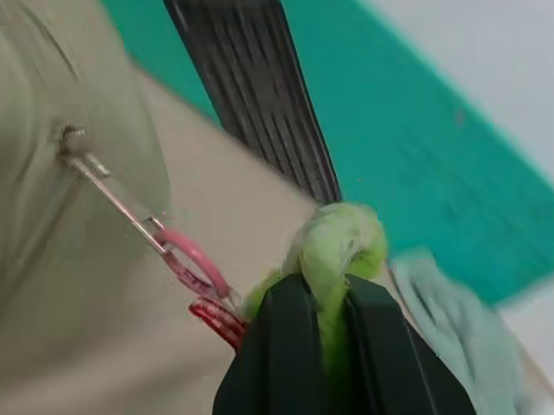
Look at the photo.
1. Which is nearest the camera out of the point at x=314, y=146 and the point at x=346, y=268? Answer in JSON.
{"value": "point at x=346, y=268"}
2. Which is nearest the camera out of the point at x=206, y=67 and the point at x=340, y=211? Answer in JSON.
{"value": "point at x=340, y=211"}
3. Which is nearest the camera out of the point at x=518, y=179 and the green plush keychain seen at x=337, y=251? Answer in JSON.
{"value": "green plush keychain seen at x=337, y=251"}
